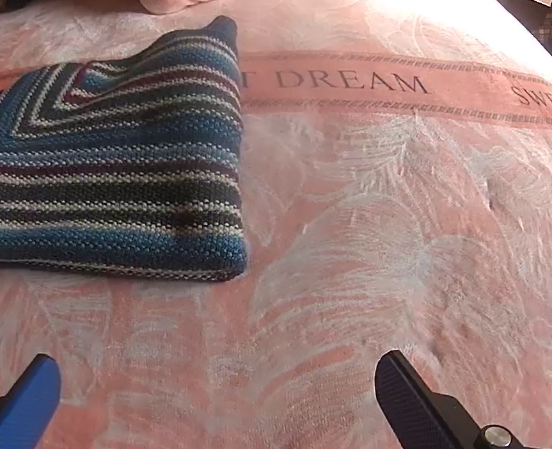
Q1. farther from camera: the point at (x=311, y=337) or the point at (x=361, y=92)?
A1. That's the point at (x=361, y=92).

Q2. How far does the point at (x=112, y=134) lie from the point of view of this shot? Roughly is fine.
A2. I'd estimate 310 mm.

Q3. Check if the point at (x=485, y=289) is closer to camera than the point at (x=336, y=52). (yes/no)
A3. Yes

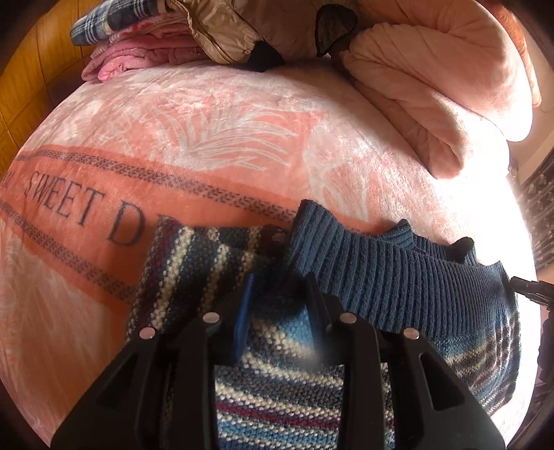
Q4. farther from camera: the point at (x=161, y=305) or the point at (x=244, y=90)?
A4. That's the point at (x=244, y=90).

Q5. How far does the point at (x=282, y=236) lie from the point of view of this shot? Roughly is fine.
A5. I'd estimate 158 mm.

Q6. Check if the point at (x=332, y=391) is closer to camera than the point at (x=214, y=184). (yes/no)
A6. Yes

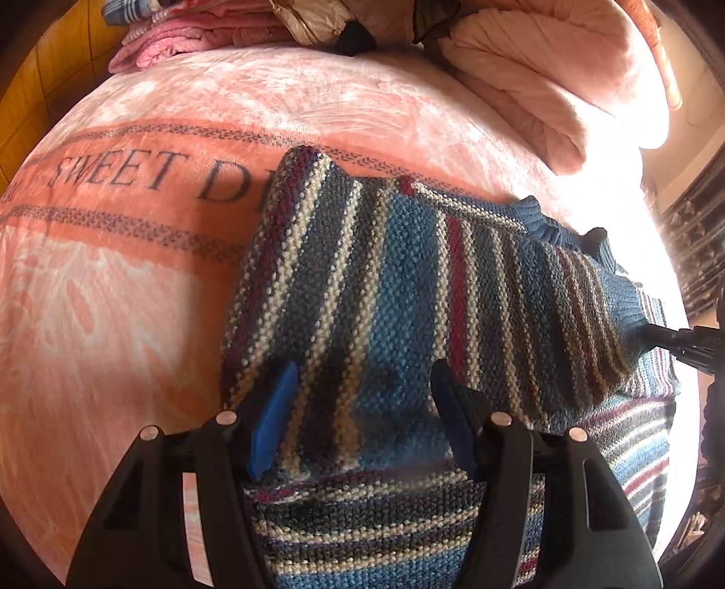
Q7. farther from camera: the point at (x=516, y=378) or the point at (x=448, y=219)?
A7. That's the point at (x=448, y=219).

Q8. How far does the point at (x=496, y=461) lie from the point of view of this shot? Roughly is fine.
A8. I'd estimate 59 mm.

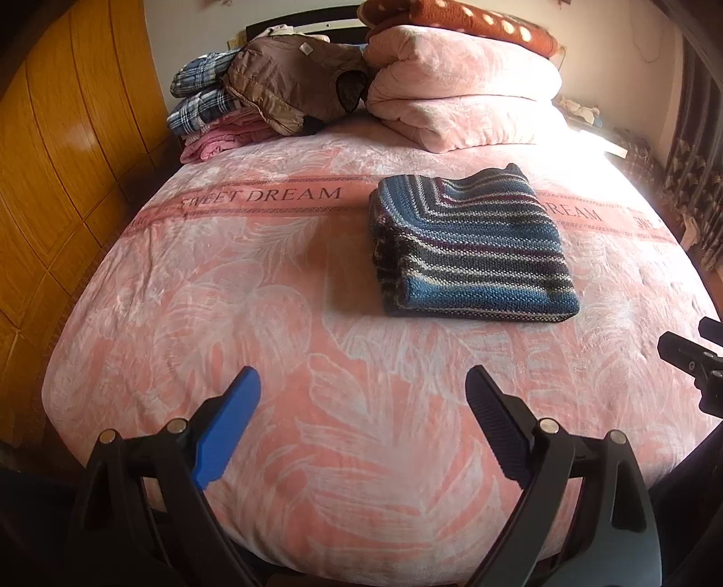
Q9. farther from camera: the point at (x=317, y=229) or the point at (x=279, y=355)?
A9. That's the point at (x=317, y=229).

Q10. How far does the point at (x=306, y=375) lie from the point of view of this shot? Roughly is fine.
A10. I'd estimate 290 mm.

